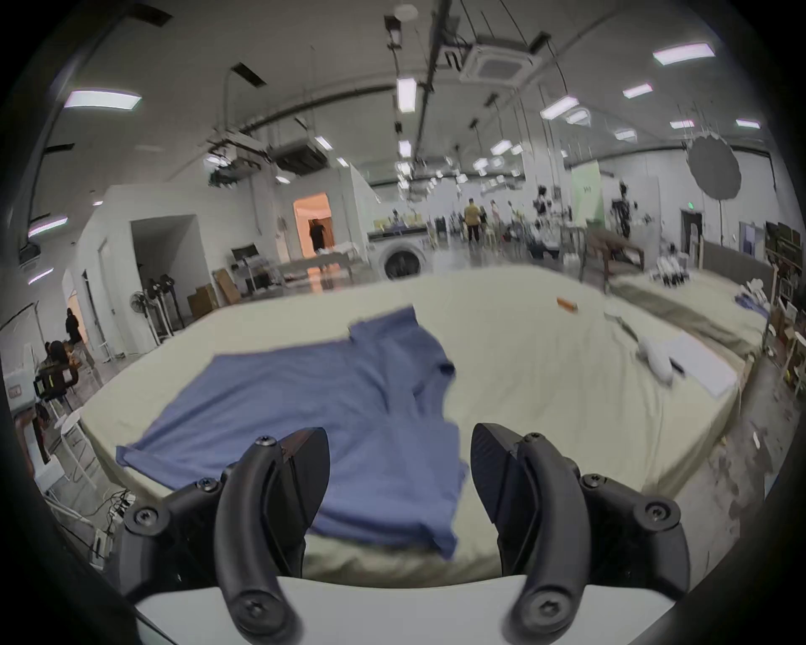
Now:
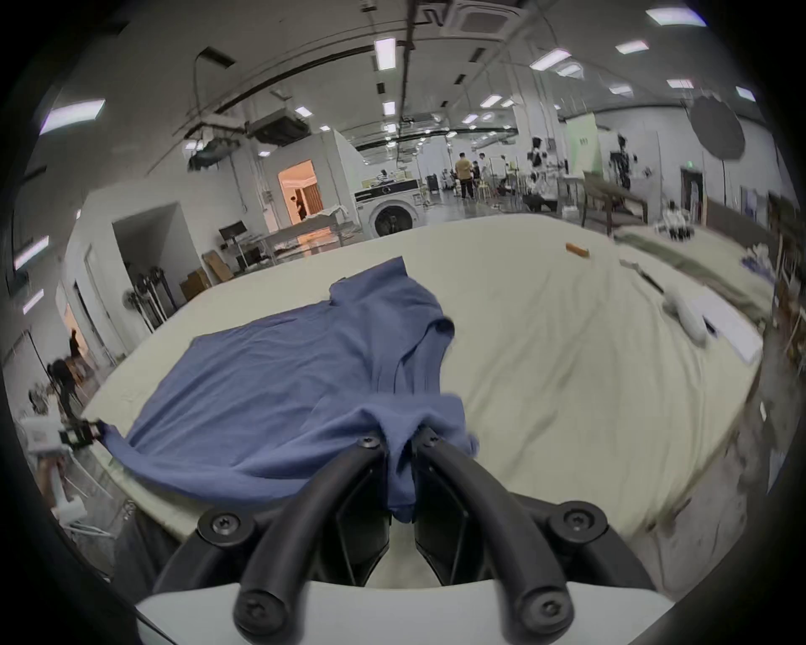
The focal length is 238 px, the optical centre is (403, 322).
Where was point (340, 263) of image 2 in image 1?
[354, 303]
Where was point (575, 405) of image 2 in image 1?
[546, 430]
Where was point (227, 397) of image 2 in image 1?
[256, 411]
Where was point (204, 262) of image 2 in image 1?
[213, 279]
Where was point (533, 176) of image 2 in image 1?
[537, 224]
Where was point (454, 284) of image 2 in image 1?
[457, 333]
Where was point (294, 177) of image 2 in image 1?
[309, 207]
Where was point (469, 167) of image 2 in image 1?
[476, 212]
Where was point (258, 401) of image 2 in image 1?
[288, 417]
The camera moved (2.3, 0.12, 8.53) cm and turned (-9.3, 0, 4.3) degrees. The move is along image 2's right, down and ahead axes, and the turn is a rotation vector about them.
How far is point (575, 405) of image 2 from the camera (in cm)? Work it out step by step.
Match in image 1: (546, 430)
Lens distortion: too large to triangulate
Estimated depth ≈ 19.0 cm
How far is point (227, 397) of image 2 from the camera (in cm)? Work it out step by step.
Match in image 1: (256, 411)
Lens distortion: too large to triangulate
Estimated depth ≈ 30.4 cm
